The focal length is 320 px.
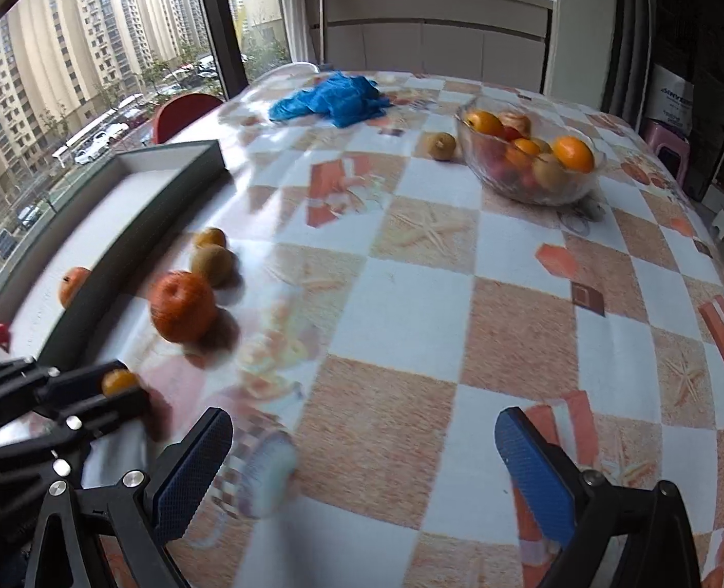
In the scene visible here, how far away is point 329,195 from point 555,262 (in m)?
0.16

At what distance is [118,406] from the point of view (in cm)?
11.2

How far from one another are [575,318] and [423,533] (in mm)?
135

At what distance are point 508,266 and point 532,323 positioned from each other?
1.60 inches

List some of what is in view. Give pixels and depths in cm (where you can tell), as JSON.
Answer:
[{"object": "pink stool", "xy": [670, 146]}, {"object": "red chair", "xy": [185, 112], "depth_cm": 77.5}, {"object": "tall window", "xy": [88, 74]}]

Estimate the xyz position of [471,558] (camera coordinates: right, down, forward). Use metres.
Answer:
(0.043, 0.100, 0.083)

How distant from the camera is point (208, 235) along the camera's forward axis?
185 mm

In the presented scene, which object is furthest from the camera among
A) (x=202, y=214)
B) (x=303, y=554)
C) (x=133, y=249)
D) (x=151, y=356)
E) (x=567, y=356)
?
(x=202, y=214)

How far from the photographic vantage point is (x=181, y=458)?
0.07 m

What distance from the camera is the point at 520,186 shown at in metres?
0.20

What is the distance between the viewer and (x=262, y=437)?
0.404ft

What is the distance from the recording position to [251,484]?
0.360ft

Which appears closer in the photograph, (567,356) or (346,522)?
(346,522)

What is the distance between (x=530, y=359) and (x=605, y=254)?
0.12 m

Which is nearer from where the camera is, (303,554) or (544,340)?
(303,554)

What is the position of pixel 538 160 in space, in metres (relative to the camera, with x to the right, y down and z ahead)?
(0.113, -0.089, 0.168)

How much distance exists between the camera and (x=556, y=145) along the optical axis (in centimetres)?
18.4

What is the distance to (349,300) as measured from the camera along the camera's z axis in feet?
0.54
